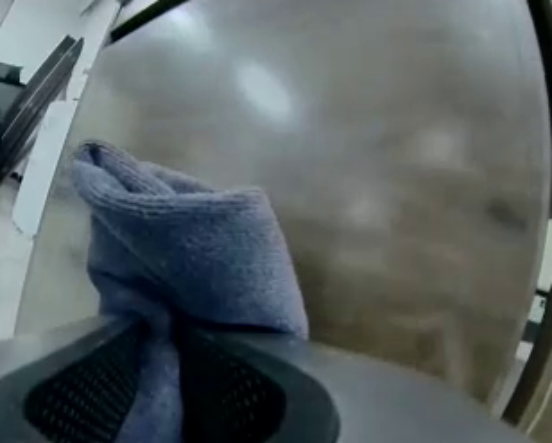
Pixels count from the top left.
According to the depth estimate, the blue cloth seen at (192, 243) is 8.4 centimetres from the camera.
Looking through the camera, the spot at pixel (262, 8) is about 12.0 centimetres away.
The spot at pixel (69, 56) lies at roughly 157.0 centimetres from the camera.
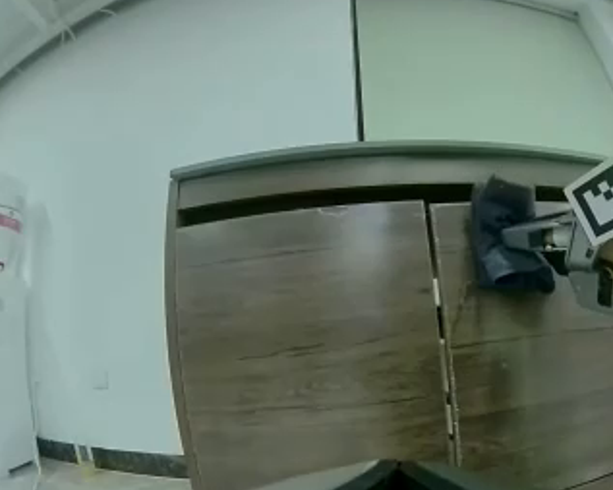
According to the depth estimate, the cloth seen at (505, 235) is 30.8 centimetres from the camera.
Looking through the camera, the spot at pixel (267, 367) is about 35.9 centimetres away.
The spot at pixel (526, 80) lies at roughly 119.4 centimetres from the camera.
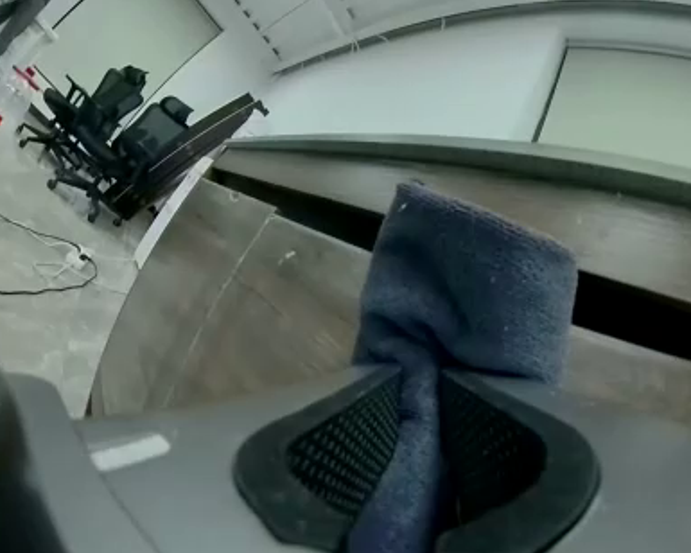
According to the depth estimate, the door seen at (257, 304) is 21.2 centimetres from the camera.
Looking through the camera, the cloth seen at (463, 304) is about 8.9 centimetres away.
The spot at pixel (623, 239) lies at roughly 7.3 centimetres from the camera.
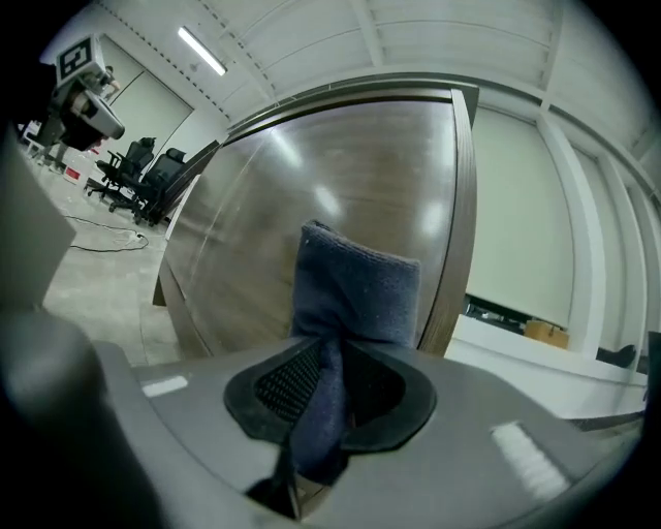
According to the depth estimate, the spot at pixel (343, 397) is 8.9 centimetres from the camera.
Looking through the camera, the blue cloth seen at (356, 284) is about 9.1 centimetres away.
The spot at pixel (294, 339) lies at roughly 9.1 centimetres from the camera.
